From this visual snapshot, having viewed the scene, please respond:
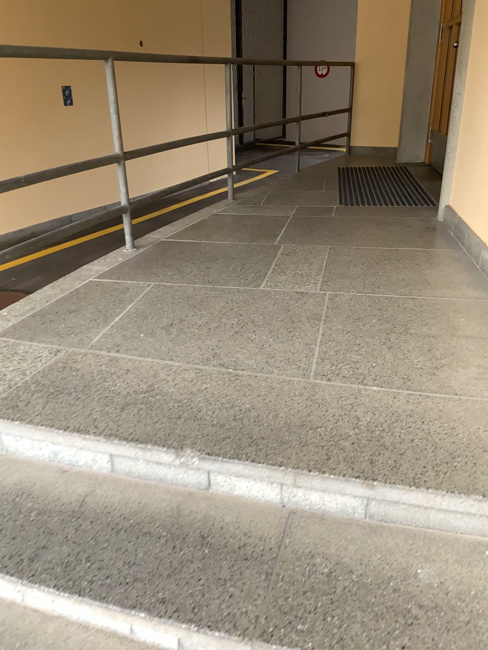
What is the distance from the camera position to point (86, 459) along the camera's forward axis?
4.74 feet

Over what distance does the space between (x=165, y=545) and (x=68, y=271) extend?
158 cm

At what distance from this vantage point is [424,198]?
3.94 meters

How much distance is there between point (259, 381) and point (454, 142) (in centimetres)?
222

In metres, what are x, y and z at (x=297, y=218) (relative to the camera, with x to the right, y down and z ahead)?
(0.34, -0.62, 3.38)

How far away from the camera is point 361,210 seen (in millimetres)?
3555

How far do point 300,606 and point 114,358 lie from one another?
3.18ft

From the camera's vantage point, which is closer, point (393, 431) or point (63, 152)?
point (393, 431)

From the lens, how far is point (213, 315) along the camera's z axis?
204 cm

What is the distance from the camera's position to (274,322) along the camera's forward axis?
197 cm

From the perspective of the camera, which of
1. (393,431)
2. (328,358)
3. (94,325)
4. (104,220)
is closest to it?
(393,431)

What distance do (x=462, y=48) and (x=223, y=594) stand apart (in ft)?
9.86

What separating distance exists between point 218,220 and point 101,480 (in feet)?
7.16

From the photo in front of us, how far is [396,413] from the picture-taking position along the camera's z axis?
1415 millimetres

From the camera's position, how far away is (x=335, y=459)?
1260 millimetres

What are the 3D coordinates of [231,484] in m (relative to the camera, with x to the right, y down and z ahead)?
(-0.03, 0.42, 1.34)

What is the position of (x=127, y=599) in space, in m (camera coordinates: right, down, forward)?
(-0.23, 0.57, 1.09)

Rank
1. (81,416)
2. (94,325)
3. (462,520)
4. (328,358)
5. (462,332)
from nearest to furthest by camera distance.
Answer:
(462,520), (81,416), (328,358), (462,332), (94,325)

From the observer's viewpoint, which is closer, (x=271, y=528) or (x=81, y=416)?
(x=271, y=528)

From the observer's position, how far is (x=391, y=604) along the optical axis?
1067mm

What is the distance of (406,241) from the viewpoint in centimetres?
290

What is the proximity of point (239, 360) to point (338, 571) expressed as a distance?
73 centimetres

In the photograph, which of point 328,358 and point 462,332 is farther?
point 462,332
